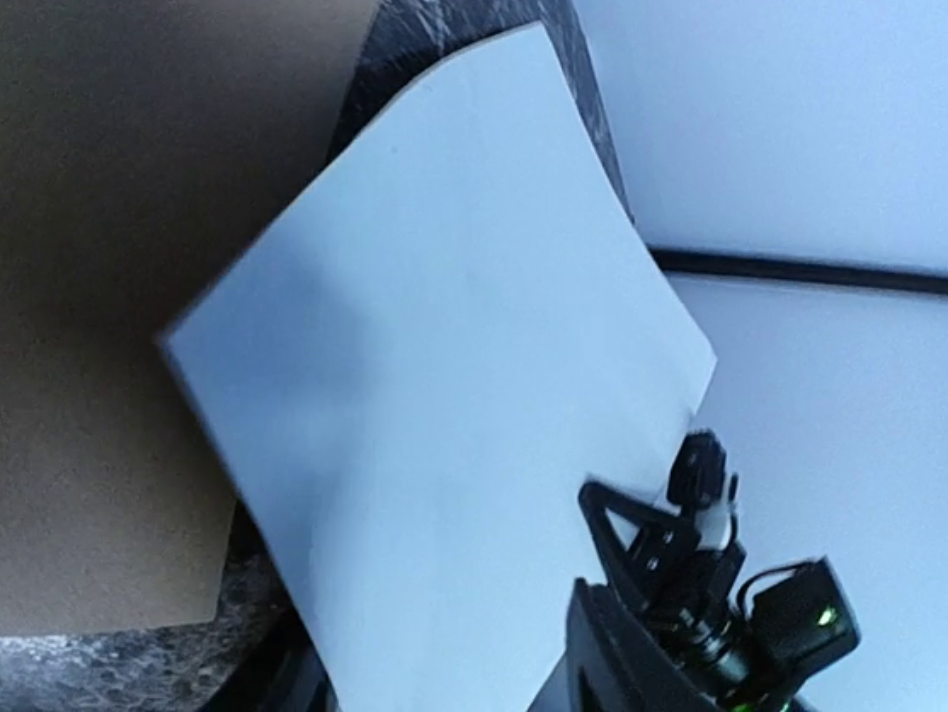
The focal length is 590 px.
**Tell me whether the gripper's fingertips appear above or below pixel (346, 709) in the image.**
Above.

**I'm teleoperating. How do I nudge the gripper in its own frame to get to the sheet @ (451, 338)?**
Right: 0.1 in, down: 1.1 in, forward: 6.3 in.

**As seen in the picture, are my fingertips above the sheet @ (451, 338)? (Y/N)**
N.

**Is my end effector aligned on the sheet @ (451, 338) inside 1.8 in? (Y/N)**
Y.

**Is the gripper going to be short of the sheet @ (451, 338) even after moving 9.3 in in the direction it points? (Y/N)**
N.

